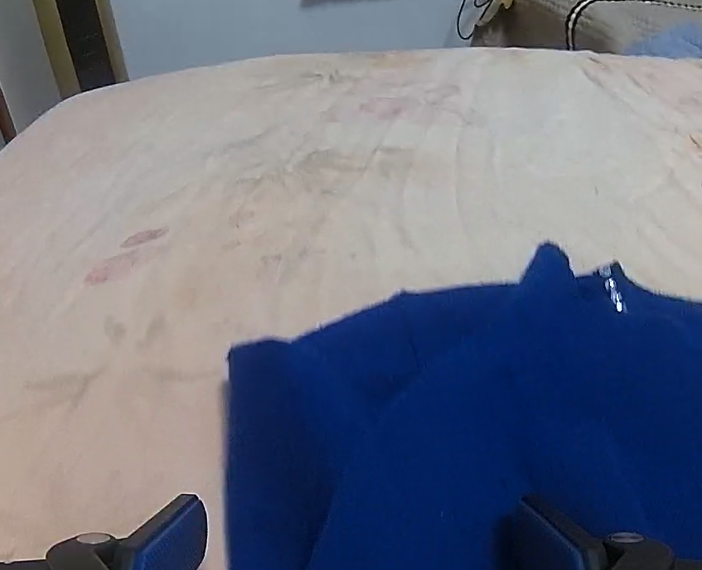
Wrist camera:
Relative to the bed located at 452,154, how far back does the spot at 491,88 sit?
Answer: 9.2 centimeters.
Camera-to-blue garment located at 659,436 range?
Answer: 18.1 centimeters.
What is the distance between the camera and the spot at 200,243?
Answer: 31.2 centimeters.
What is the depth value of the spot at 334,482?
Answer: 15.8 centimeters.
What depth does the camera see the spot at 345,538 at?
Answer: 14.9 centimeters.
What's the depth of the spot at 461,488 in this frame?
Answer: 15.8 centimeters.
